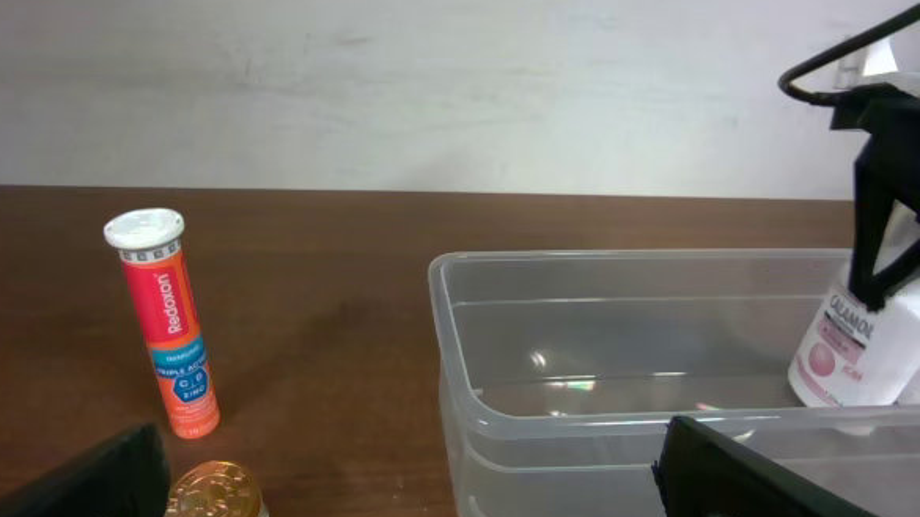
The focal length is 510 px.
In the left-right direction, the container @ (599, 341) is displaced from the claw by 121 millimetres to the right.
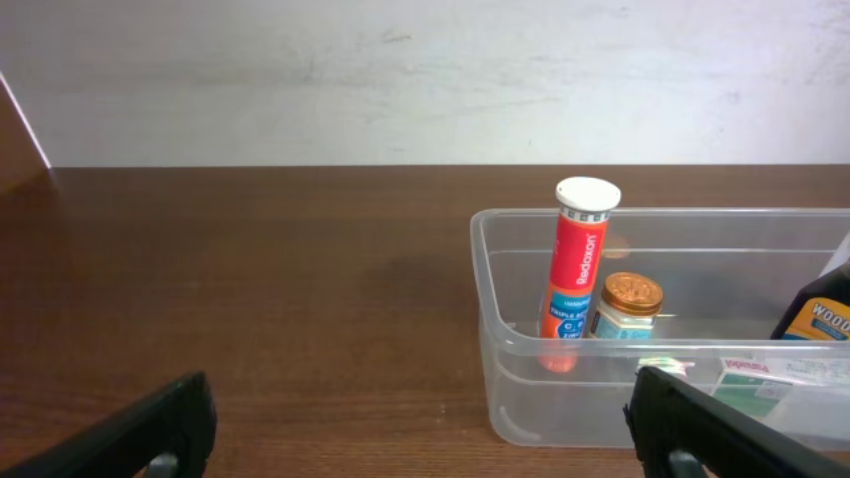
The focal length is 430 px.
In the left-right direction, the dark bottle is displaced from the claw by 254 millimetres to the right.
